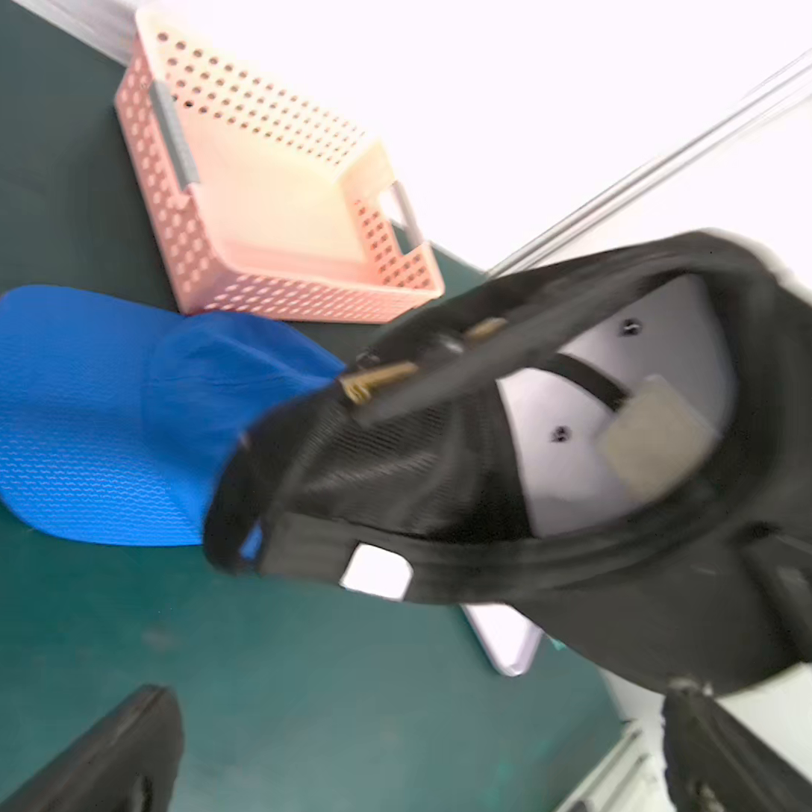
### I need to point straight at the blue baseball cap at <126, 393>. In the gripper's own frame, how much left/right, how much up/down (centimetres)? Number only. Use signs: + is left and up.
[18.2, -3.3]

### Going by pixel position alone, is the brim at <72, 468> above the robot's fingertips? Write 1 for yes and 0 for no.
1

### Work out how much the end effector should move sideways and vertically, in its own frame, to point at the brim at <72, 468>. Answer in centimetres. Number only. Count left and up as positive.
[19.6, -5.7]

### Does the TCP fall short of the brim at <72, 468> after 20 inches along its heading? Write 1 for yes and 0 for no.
0

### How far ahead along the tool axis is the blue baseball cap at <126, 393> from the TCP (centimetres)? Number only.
22.8

